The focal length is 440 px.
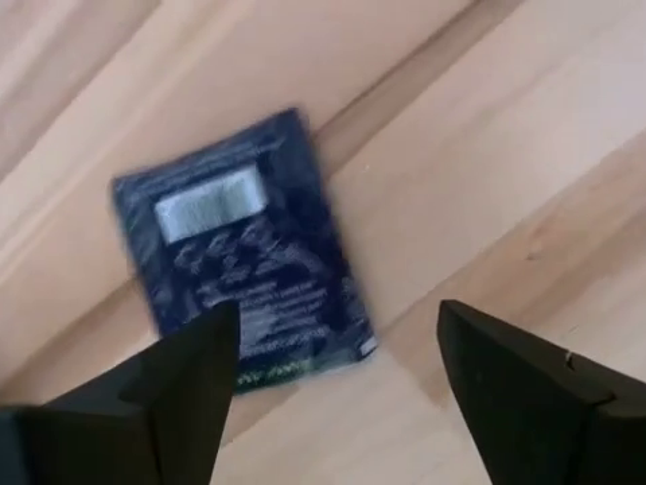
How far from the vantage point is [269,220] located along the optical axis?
0.402 feet

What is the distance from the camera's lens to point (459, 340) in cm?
9.5

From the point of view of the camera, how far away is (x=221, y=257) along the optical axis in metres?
0.126

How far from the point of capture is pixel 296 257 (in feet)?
0.407

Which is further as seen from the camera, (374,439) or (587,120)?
(374,439)

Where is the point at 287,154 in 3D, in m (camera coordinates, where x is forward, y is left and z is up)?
(0.119, 0.010, 0.024)

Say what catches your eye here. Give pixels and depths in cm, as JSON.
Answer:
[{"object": "dark navy tea sachet", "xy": [238, 249], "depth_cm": 12.5}]

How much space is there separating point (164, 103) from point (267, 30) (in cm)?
3.5

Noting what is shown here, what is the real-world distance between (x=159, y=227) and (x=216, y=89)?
0.043m

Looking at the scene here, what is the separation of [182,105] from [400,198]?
67mm

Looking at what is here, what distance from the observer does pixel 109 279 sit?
0.441 feet

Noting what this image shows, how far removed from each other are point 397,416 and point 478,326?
0.192 ft

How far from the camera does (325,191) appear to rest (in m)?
0.122

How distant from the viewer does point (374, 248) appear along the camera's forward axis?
125 millimetres

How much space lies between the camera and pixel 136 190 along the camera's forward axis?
0.413 ft

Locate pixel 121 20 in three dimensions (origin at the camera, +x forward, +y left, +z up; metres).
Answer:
(0.120, 0.057, 0.063)
